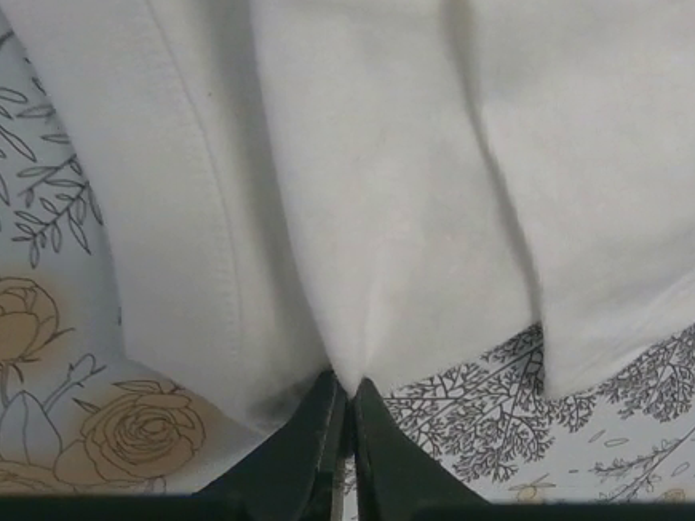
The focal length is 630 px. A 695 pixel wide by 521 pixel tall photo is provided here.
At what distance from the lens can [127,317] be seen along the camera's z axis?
0.125 meters

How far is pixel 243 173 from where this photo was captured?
11.7 centimetres

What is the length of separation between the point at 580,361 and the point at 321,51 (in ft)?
0.329

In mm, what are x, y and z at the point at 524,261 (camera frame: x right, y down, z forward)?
(39, 0, 137)

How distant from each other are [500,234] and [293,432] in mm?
63

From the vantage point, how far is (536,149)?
0.420ft

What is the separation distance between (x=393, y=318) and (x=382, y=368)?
0.042ft

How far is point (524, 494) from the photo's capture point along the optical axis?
19.2 centimetres

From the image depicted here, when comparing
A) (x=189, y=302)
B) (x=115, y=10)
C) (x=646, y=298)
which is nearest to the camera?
(x=115, y=10)

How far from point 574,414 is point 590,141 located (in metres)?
0.089

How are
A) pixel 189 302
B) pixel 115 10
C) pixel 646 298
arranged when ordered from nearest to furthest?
pixel 115 10, pixel 189 302, pixel 646 298

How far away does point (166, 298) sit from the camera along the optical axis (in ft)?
0.407

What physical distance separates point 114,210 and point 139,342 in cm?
2.9

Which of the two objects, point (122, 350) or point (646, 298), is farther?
point (646, 298)

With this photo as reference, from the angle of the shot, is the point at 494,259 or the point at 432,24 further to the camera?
the point at 494,259

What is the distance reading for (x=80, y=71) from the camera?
0.104 metres

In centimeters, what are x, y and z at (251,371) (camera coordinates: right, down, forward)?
(-2.1, 2.4, 13.4)

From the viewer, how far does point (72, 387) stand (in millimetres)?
130

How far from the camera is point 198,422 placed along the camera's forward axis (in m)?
0.144

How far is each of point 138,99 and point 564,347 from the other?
4.32 inches

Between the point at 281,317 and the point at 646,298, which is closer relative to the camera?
the point at 281,317

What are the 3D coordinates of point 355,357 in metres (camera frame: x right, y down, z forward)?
(0.002, 0.021, 0.134)

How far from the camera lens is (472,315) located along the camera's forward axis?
0.141m
